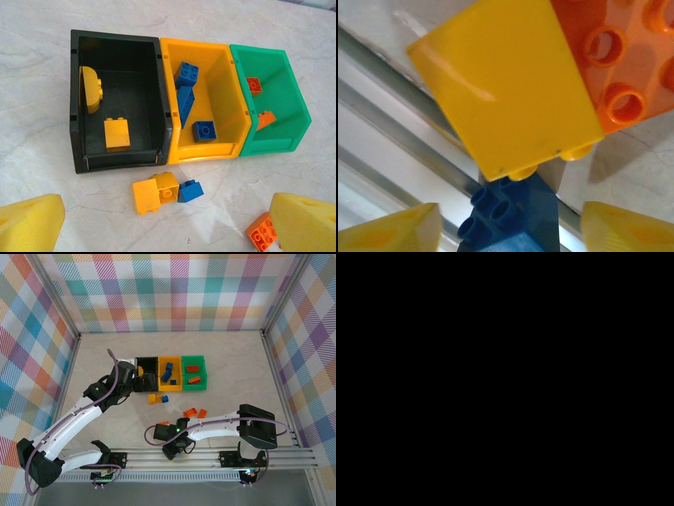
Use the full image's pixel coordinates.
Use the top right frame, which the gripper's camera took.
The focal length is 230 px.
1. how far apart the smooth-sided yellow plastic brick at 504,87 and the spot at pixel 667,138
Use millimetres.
around 68 millimetres
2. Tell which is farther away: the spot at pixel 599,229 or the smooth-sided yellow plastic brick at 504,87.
the spot at pixel 599,229
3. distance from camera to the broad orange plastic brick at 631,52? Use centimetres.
around 5.5 centimetres
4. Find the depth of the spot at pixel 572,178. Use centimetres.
around 9.3 centimetres
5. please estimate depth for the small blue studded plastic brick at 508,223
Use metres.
around 0.074 metres
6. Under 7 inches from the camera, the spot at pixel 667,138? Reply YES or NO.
YES
